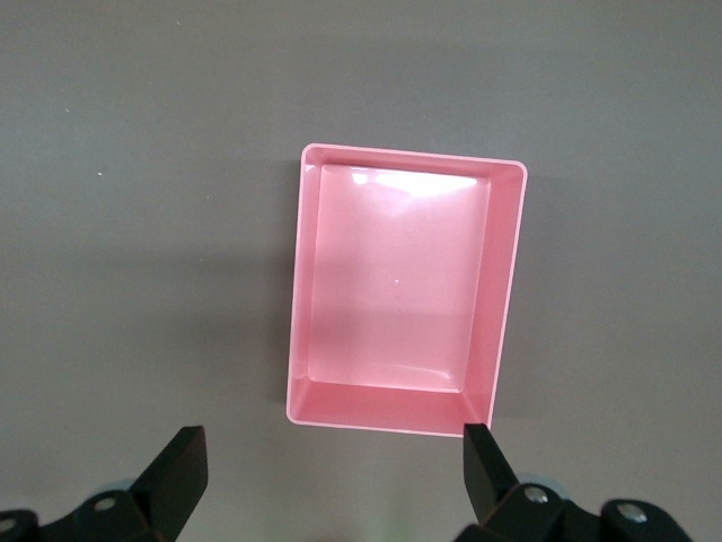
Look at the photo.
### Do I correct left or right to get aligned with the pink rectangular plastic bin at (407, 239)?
Right, that's it.

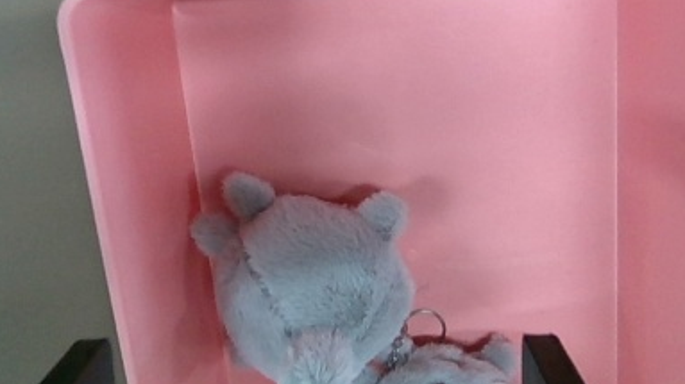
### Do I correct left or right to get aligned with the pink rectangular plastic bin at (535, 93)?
Right, that's it.

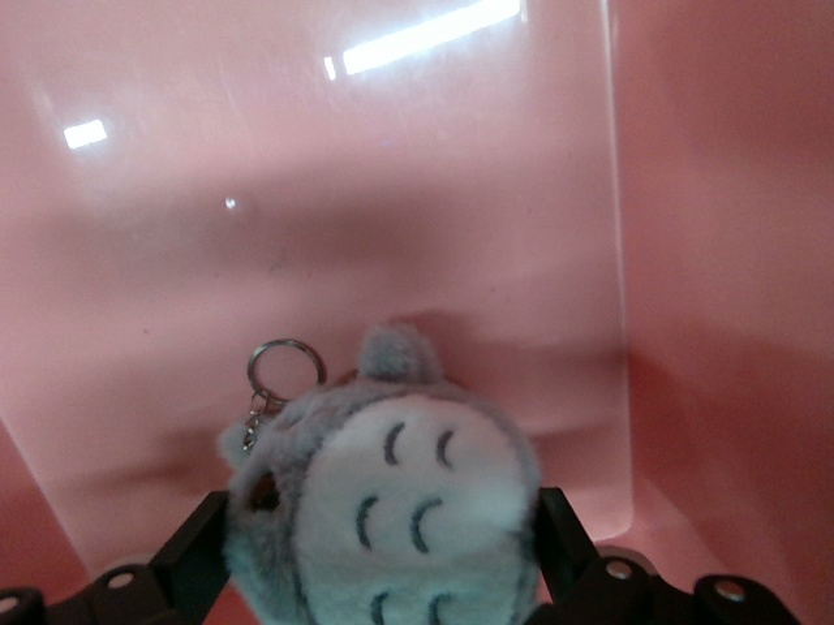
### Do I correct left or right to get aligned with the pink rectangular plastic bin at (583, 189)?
Right, that's it.

